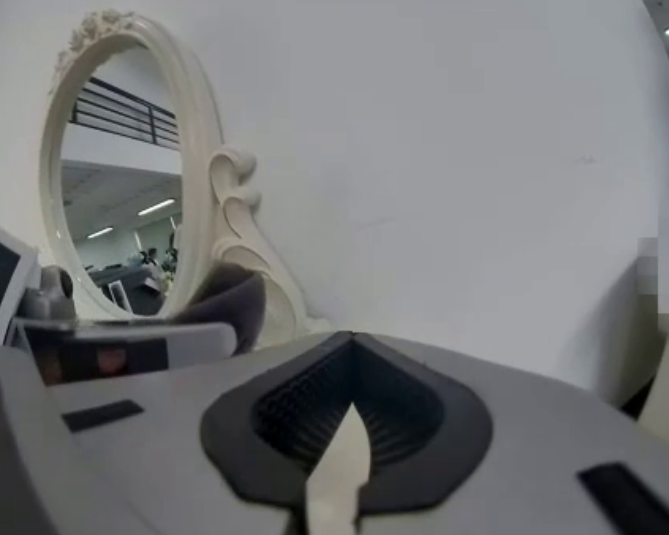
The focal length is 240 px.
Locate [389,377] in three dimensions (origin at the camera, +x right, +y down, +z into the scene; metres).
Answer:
(0.020, 0.041, 0.086)

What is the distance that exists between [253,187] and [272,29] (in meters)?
0.268

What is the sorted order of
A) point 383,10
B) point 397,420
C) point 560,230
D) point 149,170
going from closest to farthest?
point 397,420 < point 383,10 < point 560,230 < point 149,170

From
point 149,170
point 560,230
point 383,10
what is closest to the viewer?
point 383,10

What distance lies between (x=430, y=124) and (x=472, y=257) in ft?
0.749

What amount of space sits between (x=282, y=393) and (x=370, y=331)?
0.347 meters

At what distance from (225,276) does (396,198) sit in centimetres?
27.0

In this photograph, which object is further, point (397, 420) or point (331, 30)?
point (331, 30)

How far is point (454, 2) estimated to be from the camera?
23.0 centimetres

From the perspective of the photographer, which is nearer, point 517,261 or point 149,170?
point 517,261

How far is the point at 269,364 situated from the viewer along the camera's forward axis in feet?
0.286

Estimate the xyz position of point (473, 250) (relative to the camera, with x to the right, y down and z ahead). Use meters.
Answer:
(0.230, -0.021, 0.361)

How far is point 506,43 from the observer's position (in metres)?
0.248

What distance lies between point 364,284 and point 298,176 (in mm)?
198

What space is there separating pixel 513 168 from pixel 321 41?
0.386 m

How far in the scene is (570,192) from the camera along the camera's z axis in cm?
32.2

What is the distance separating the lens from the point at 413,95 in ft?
0.973

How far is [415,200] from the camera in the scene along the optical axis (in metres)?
0.344

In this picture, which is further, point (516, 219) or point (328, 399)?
point (516, 219)

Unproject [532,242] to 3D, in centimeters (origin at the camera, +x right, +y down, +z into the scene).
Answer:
(35.4, -2.9, 35.2)

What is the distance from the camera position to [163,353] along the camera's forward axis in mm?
116

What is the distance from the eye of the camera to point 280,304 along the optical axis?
0.355 metres

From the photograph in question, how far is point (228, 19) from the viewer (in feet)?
0.831
